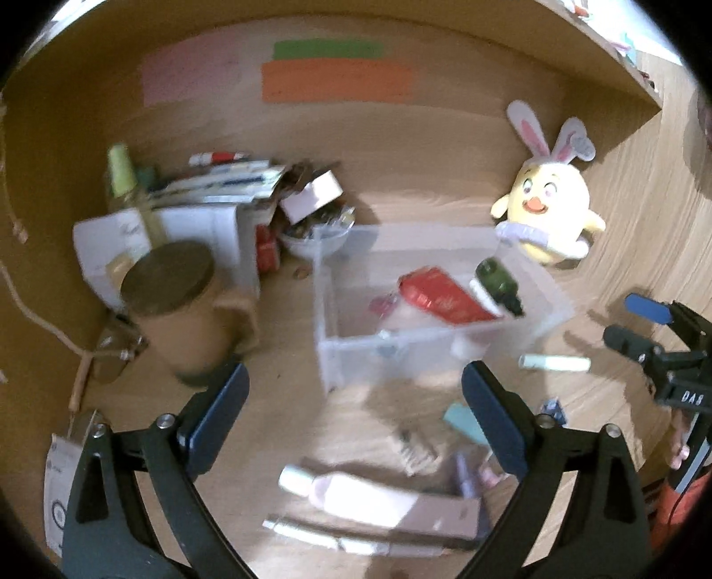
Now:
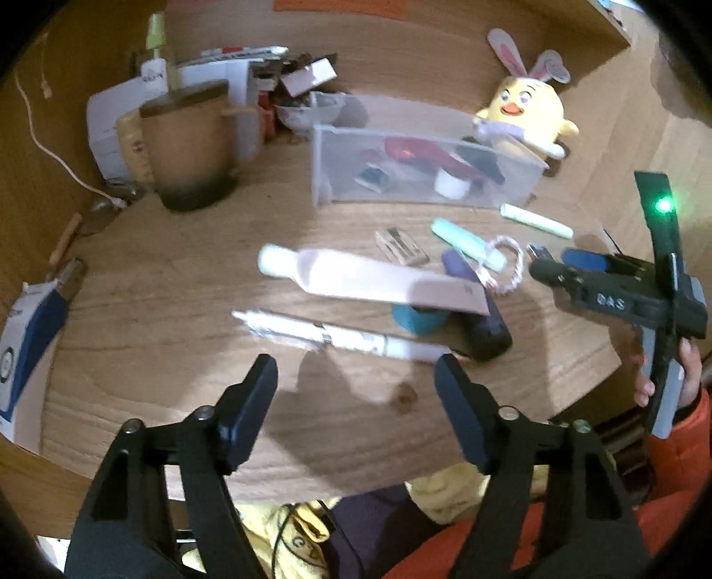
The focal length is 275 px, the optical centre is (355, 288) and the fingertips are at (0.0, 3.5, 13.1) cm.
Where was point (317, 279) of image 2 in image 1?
[332, 501]
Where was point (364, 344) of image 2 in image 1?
[372, 550]
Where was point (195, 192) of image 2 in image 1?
[201, 376]
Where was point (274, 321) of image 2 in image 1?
[299, 533]
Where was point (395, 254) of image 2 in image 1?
[405, 462]
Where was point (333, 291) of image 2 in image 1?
[347, 515]
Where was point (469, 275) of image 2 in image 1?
[471, 482]
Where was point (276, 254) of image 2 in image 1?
[294, 477]
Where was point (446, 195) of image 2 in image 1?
[461, 358]
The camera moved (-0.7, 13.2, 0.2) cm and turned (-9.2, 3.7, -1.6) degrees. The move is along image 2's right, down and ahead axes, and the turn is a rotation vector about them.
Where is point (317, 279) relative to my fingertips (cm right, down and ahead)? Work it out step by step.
Match in image 1: (332, 501)
Lens distortion: too large to triangulate
Estimated depth: about 16.9 cm
Right of the camera = (x - centre x) * depth / focal length = (317 - 355) * 16.9 / 275 = -2.3 cm
Down from the camera = (y - centre y) * depth / focal length = (279 - 288) * 16.9 / 275 = -0.6 cm
Offset = (right, down, depth) - fingertips = (-2.3, -0.6, 16.9) - (0.0, 3.5, 13.1) = (-2.3, -4.1, 3.8) cm
If I closed now, would that point be between the fingertips? no
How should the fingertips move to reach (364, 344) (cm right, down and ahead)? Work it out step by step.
Match in image 1: (372, 550)
Lens distortion: too large to triangulate
Estimated depth: about 15.0 cm
Right of the camera = (x - centre x) * depth / focal length = (364 - 355) * 15.0 / 275 = 0.5 cm
Down from the camera = (y - centre y) * depth / focal length = (344 - 288) * 15.0 / 275 = 3.1 cm
Offset = (right, down, depth) - fingertips = (0.5, 3.1, 15.0) - (0.0, 3.5, 13.1) = (0.5, -0.4, 1.9) cm
If I closed now, would that point be between the fingertips? no
